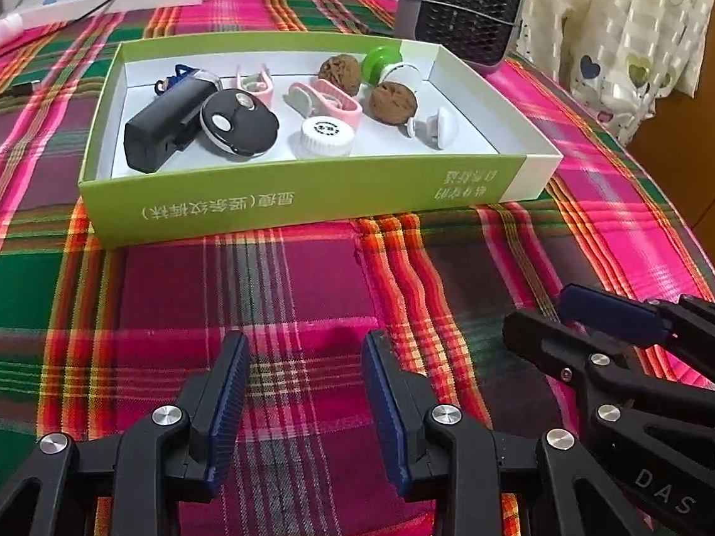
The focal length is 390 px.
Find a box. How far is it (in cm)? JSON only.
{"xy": [173, 203], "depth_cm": 13.5}
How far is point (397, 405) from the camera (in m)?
0.082
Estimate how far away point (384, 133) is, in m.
0.225
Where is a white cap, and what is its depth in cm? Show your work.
Pixel: (327, 137)
Edges: (301, 136), (354, 136)
Size in pixels = 354 - 301 = 53 px
Real size ≈ 2.6 cm
Distance = focal length * real size / size in pixels = 390 * 2.6 / 53 = 19.1 cm
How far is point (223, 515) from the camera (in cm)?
9.1
